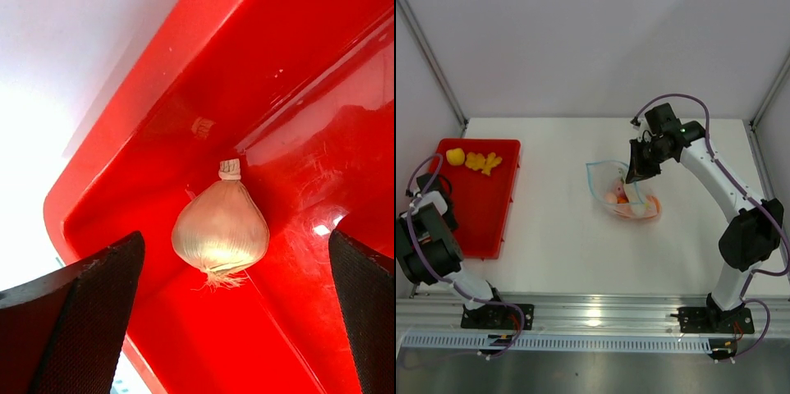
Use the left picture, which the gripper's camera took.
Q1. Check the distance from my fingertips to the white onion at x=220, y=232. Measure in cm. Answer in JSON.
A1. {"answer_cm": 1.7}

